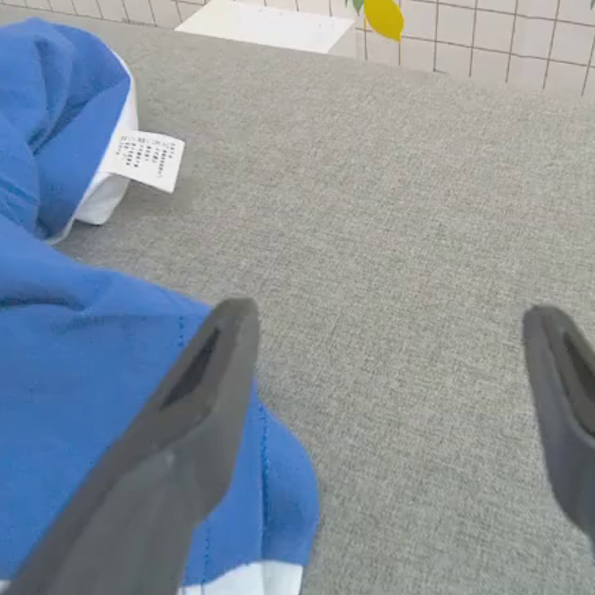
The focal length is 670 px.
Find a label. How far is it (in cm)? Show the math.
Position in the image: (145, 154)
Edge pixels: (112, 147), (179, 167)
Apparent size = sqrt((179 - 112)^2 + (167 - 147)^2) = 70 px
Actual size ≈ 2.6 cm
Distance from the camera = focal length * actual size / apparent size = 670 * 2.6 / 70 = 24.9 cm
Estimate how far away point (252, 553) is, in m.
0.155
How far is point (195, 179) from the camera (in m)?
0.283
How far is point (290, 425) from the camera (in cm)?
19.7
